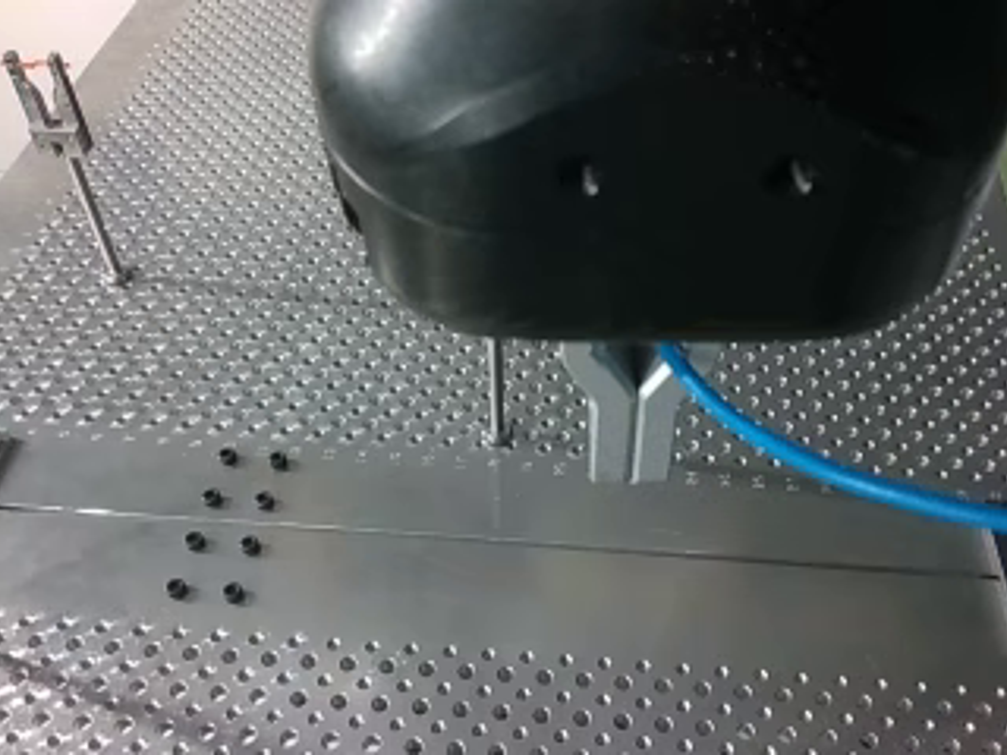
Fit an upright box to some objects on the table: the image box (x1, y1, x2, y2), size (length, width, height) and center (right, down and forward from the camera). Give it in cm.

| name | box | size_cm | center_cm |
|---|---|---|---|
| thin metal rod | [488, 337, 510, 447] | [2.1, 1.0, 6.6] | [-0.2, 1.2, 56.9] |

